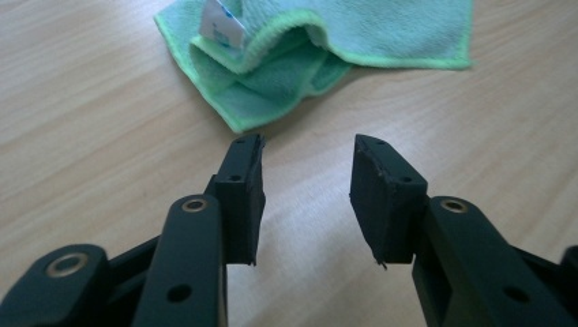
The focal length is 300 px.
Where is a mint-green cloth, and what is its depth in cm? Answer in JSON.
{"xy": [310, 37], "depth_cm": 17.5}
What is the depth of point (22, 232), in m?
0.14
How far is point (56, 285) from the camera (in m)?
0.05
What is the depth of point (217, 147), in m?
0.16
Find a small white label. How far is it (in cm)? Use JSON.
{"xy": [221, 29], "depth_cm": 16.0}
